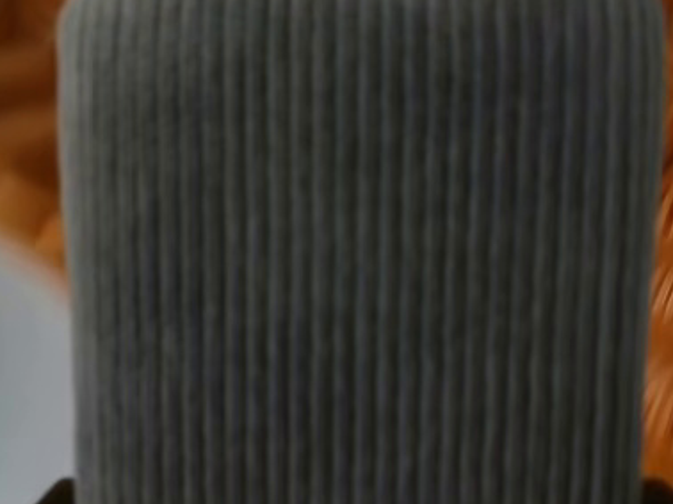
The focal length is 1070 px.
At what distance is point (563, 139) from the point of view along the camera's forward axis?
81 millimetres

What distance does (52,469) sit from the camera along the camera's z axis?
1.040 feet

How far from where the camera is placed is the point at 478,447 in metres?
0.083

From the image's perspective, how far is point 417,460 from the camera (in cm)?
8.3

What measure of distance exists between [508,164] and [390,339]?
0.016 m

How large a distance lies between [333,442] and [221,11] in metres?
0.034

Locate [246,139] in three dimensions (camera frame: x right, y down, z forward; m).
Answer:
(-0.007, -0.008, 0.081)

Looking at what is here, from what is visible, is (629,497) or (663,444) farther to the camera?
(663,444)

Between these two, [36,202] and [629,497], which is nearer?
[629,497]

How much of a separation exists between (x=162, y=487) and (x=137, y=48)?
3.4 centimetres

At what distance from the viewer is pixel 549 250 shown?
0.081 meters

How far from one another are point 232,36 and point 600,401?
0.039 meters

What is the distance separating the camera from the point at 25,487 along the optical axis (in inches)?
12.45

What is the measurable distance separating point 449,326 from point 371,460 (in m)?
0.012

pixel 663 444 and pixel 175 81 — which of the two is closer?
pixel 175 81

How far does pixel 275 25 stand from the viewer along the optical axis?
0.080m

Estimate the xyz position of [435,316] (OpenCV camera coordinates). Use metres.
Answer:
(0.008, 0.005, 0.082)

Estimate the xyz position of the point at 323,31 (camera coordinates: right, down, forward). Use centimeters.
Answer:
(-0.1, -1.7, 8.0)

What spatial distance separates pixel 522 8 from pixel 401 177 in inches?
0.60

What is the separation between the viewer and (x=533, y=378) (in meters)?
0.082

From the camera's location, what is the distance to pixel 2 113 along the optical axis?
0.857ft
